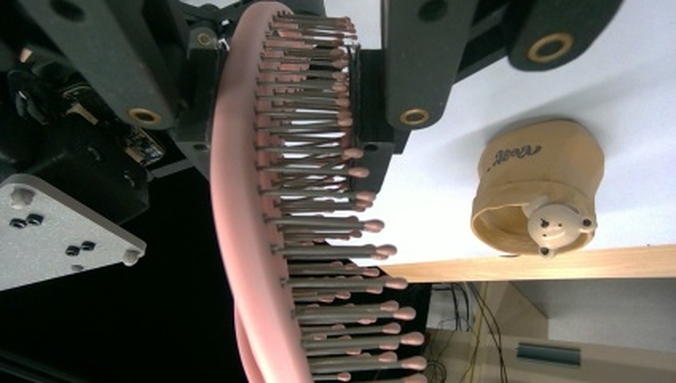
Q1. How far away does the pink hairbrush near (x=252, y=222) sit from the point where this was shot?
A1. I'd estimate 0.068 metres.

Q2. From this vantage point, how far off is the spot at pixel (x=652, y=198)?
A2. It's about 0.278 metres away.

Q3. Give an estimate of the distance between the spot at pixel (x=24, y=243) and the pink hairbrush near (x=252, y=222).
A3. roughly 0.112 metres

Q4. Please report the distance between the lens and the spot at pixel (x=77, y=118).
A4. Depth: 0.131 metres.

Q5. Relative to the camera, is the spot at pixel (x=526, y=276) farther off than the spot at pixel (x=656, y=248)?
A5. yes

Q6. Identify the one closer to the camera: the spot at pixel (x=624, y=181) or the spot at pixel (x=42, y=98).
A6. The spot at pixel (x=42, y=98) sits closer.

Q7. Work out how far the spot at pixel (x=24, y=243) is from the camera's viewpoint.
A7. Estimated at 0.124 metres.

